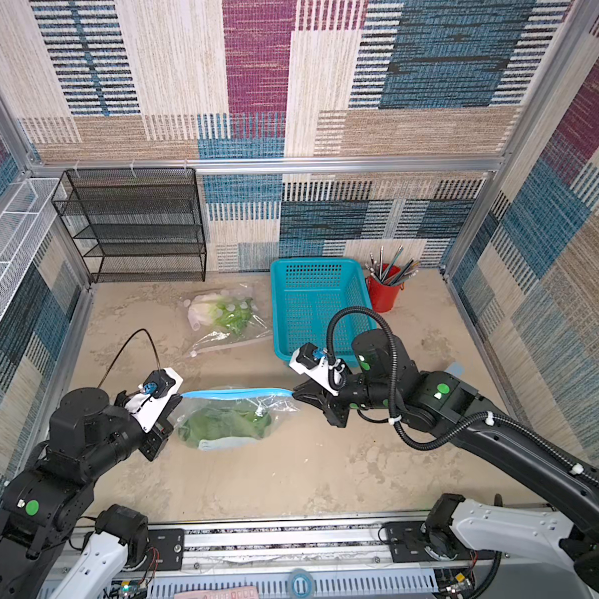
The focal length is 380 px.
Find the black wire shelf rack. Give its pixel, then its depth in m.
(152, 215), 1.100 m
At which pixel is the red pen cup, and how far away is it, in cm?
(385, 294), 109.4 cm
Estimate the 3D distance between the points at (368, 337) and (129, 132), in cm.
73.5
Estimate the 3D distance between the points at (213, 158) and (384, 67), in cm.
42.8
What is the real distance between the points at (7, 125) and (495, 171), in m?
1.18
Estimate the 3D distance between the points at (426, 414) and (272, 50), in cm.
74.6
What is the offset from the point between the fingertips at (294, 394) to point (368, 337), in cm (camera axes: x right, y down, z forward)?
9.6, -11.5, -13.6
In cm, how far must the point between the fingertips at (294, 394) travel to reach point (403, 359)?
23.1
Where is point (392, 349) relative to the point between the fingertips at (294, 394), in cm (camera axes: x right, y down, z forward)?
11.7, -10.2, -17.9
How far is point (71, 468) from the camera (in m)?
0.46
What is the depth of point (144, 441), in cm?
55.8
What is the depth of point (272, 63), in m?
0.79
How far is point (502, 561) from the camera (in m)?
0.73
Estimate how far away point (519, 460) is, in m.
0.45
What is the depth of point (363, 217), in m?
1.12
